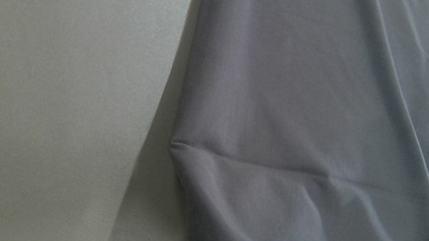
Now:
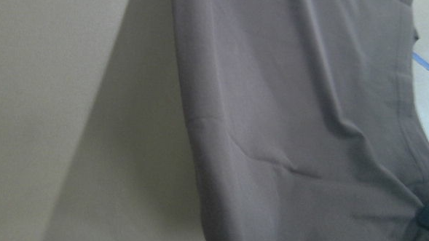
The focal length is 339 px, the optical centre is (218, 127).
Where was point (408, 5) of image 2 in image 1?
out of view
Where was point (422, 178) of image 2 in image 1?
out of view
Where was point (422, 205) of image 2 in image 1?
out of view
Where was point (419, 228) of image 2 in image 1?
out of view
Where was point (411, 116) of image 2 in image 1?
out of view
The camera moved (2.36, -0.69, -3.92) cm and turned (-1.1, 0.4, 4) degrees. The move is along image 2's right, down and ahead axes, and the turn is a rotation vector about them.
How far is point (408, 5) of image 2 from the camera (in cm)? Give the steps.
In image 1: out of view, so can't triangulate
Depth by eye ≈ 42.0 cm
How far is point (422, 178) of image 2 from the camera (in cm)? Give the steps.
In image 1: out of view, so can't triangulate
Depth by eye ≈ 34.9 cm
